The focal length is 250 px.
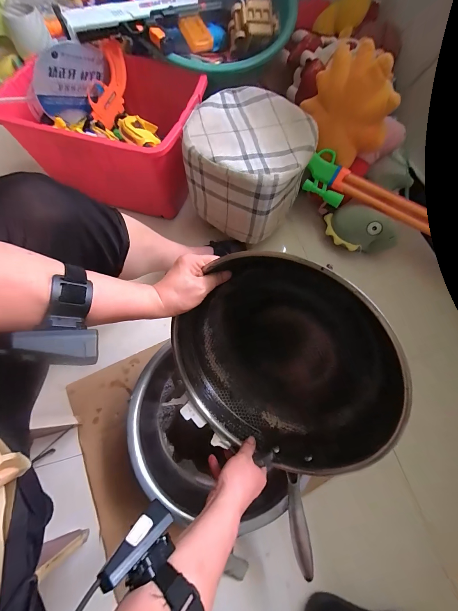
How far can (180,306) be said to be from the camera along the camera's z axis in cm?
33.8

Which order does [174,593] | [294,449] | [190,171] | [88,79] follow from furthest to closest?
[88,79], [190,171], [294,449], [174,593]

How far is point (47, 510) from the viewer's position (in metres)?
0.375

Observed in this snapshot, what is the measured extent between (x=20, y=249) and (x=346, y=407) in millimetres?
448

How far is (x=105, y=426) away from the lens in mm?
568

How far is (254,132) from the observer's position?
55.8cm

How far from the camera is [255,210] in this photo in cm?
56.9

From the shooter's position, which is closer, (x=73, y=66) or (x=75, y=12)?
(x=75, y=12)

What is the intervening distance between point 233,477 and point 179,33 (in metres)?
0.912

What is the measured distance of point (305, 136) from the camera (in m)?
0.539

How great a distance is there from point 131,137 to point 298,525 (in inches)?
33.52

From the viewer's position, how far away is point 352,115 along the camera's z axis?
61.8 centimetres

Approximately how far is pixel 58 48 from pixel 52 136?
0.178m

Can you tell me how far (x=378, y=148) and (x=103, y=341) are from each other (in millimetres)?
902

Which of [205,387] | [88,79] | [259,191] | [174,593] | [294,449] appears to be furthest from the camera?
[88,79]

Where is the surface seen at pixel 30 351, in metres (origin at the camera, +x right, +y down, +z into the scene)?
(-0.185, 0.043, 0.234)

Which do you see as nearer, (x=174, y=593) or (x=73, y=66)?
(x=174, y=593)

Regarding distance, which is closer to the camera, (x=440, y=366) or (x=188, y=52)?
(x=188, y=52)

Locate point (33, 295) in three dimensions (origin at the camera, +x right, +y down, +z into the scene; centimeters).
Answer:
(-18.3, -1.0, 23.5)

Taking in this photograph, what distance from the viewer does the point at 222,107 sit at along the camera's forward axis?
0.570 metres

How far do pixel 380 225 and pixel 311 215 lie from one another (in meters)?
0.210

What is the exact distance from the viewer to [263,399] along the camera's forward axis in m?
0.462

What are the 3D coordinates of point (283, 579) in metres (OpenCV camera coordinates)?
(0.106, 0.527, 0.484)
